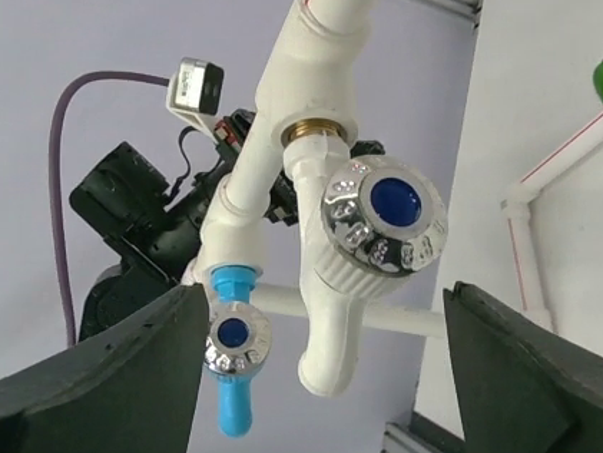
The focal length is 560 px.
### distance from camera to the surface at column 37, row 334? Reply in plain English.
Estimated at 30.6 in.

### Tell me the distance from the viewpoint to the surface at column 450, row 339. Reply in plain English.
Somewhere near 5.6 in.

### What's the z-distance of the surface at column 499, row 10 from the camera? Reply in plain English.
Its depth is about 33.1 in.

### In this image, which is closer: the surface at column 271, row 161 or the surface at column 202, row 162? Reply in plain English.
The closer one is the surface at column 271, row 161.

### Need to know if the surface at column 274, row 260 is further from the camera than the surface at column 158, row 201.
Yes.

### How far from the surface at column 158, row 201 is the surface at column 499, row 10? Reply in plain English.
Best guess: 25.3 in.

